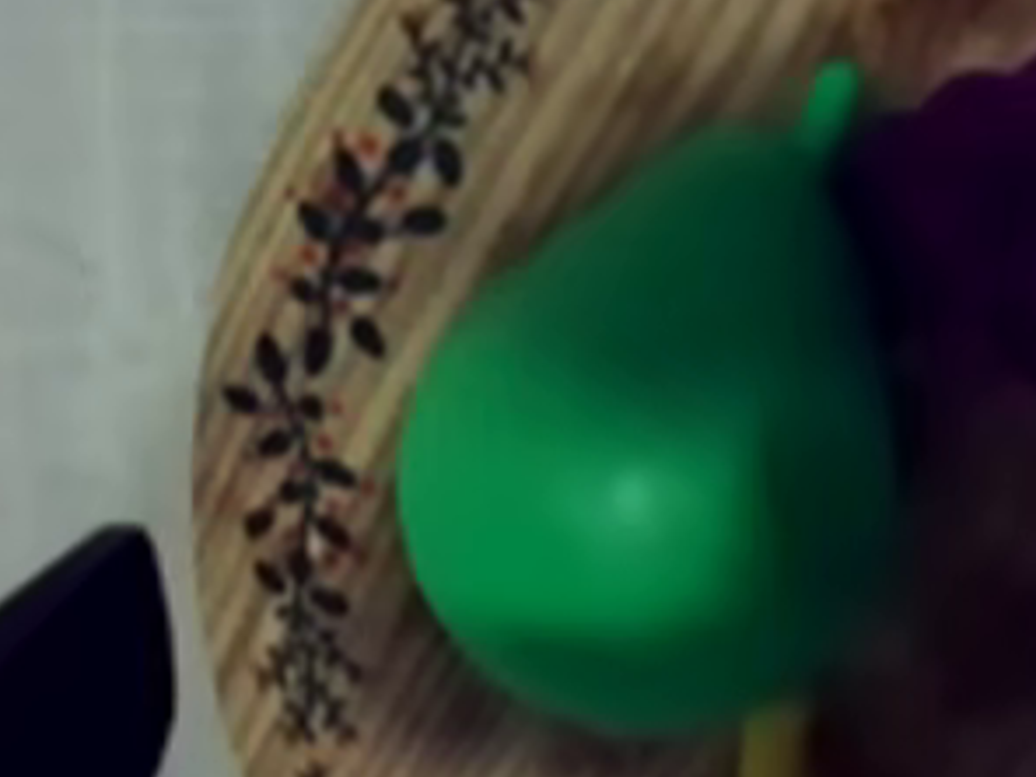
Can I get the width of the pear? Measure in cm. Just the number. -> 6.6
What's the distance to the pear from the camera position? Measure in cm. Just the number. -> 16.4
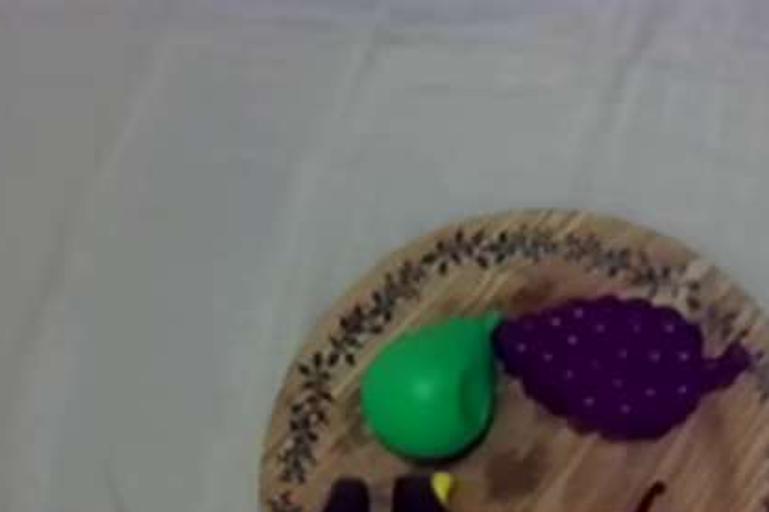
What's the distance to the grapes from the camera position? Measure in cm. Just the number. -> 34.0
